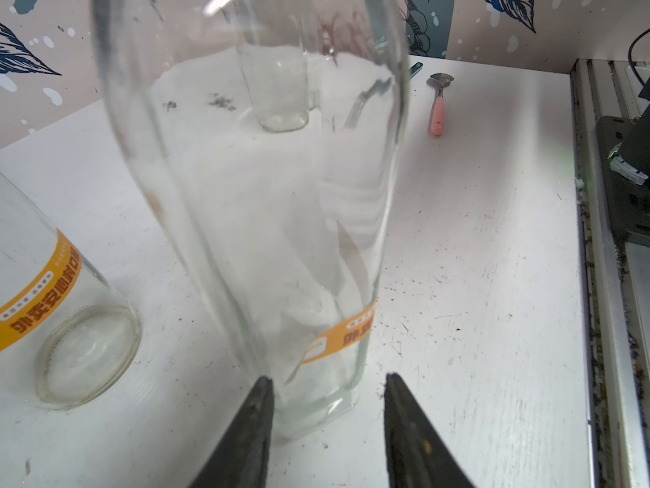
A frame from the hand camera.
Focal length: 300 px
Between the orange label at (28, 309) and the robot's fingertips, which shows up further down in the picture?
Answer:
The robot's fingertips are further down in the picture.
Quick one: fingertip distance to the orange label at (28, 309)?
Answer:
The gap is 15.2 cm.
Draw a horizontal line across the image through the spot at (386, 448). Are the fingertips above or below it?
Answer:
The fingertips appear above the spot at (386, 448) in the image.
